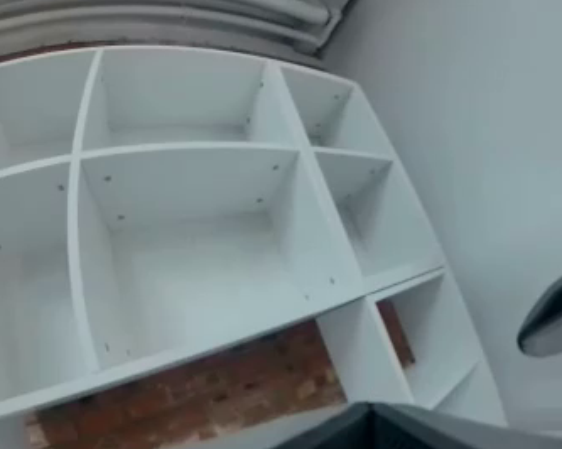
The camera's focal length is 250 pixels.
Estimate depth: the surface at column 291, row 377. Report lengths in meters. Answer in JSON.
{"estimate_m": 0.593}
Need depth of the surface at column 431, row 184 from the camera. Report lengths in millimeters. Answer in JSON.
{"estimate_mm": 853}
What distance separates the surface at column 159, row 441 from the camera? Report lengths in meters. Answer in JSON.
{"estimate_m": 0.443}
